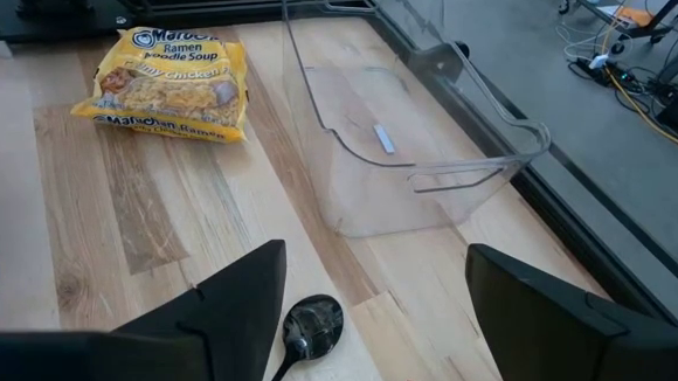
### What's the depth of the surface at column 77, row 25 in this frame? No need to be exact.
15 inches

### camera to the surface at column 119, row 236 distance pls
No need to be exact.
11 inches

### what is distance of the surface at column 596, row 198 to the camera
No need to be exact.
70 inches

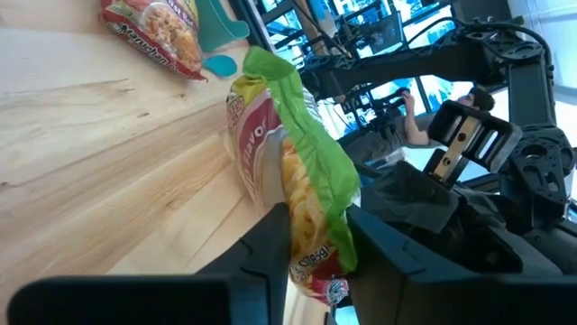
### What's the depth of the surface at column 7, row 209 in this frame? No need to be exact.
6 inches

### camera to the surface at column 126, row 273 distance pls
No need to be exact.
8 inches

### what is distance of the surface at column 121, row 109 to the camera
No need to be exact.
10 inches

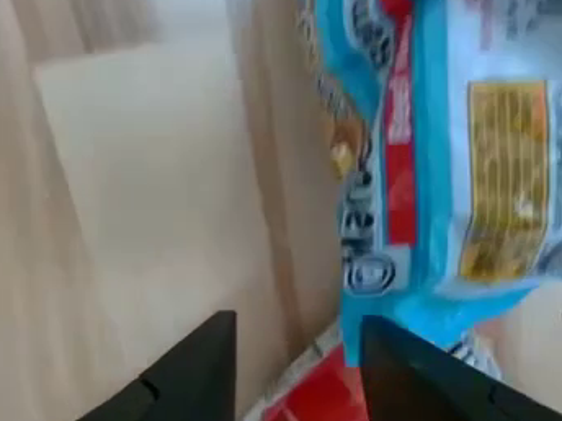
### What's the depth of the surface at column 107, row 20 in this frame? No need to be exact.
4 inches

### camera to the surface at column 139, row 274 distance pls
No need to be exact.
5 inches

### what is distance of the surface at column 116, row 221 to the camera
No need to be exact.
5 inches

